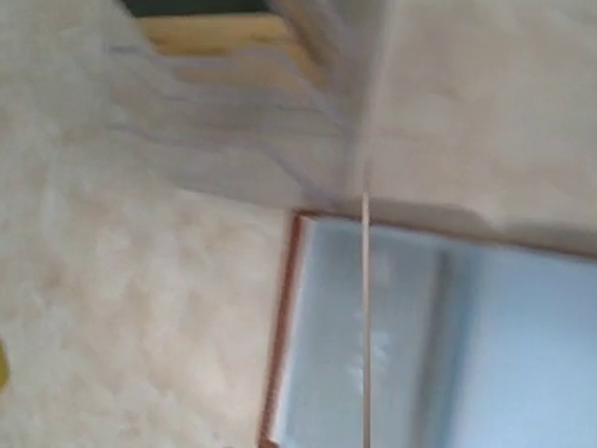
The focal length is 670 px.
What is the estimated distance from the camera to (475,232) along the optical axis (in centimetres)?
23.2

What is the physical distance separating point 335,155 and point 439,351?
94 millimetres

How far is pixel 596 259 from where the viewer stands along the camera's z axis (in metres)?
0.203

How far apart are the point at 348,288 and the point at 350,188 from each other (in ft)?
0.142

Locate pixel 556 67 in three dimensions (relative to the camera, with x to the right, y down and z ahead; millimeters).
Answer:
(87, -53, 220)

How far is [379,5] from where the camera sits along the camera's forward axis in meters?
0.270

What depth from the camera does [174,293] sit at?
330 millimetres

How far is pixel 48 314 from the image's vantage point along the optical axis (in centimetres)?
39.8

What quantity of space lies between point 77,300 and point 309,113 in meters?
0.182

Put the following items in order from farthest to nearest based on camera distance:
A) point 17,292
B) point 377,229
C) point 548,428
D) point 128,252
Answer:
point 17,292, point 128,252, point 377,229, point 548,428

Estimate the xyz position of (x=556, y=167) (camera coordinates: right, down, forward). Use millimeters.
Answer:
(85, -19, 215)

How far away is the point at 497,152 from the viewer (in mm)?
230

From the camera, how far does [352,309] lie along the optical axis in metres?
0.246

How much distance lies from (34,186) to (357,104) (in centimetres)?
24.0

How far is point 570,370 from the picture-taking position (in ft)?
0.627

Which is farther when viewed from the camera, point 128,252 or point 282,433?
point 128,252

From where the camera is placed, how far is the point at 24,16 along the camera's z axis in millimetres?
457

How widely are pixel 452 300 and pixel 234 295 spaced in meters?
0.116

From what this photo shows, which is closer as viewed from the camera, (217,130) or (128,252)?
(217,130)

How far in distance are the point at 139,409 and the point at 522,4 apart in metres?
0.254

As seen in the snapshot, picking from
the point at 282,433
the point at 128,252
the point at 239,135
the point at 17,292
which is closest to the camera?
the point at 282,433

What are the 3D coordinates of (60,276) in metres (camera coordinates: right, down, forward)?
(-0.134, 0.030, 0.395)

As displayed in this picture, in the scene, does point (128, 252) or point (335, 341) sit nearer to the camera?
point (335, 341)
